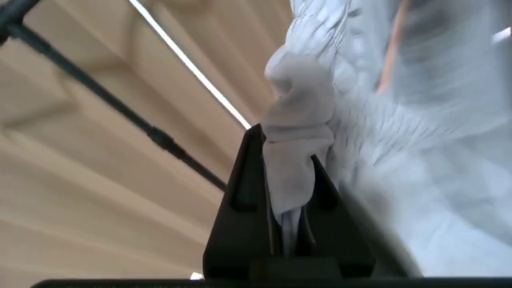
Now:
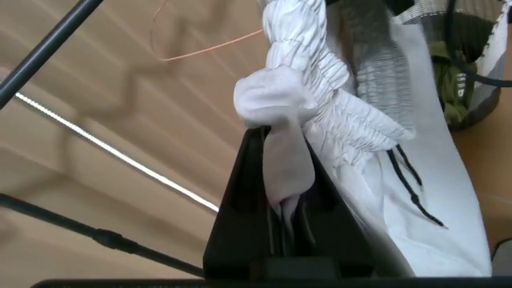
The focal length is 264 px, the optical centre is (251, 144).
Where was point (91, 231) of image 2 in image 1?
[147, 126]
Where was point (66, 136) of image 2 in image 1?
[135, 20]
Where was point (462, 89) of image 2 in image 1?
out of view
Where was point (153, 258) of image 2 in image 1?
[196, 168]
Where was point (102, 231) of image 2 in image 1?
[157, 130]
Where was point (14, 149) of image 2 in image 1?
[82, 21]
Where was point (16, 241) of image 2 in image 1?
[76, 115]
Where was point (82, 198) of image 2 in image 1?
[138, 91]
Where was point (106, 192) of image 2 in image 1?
[160, 91]
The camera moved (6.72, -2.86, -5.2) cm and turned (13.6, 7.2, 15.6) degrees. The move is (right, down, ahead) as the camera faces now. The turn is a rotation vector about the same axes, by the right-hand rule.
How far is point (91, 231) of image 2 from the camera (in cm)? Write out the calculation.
Same point in image 1: (147, 126)
Lens distortion: small
Without the rotation = (147, 126) rotated by (-13.6, -7.2, -15.6) degrees = (111, 226)
Disparity in x = 111 - 91 = 20 px
Pixels from centre = 111 - 251 = -140 px
Depth = (focal length * move right - pixels from centre * move ahead) / disparity = (264 * 6.72 - (-140) * (-5.2)) / 20 = (1774.08 - 728) / 20 = 1046.08 / 20 = 52.3 cm
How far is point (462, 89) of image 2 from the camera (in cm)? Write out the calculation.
Same point in image 1: out of view, so can't triangulate
Estimated depth: about 75.3 cm
